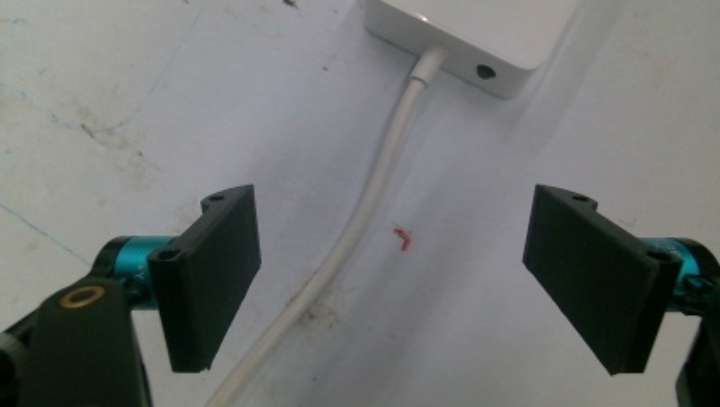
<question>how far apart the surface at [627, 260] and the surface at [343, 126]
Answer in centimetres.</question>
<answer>Somewhere around 13cm.</answer>
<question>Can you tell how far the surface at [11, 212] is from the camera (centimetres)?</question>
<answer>It's about 19cm away.</answer>
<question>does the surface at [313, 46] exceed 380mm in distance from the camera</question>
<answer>no</answer>
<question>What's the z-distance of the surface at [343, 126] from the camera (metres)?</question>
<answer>The camera is 0.18m from the surface at [343, 126].</answer>
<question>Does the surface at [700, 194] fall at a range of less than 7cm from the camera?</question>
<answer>no</answer>
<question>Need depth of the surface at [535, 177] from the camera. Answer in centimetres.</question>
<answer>Estimated at 17cm.</answer>
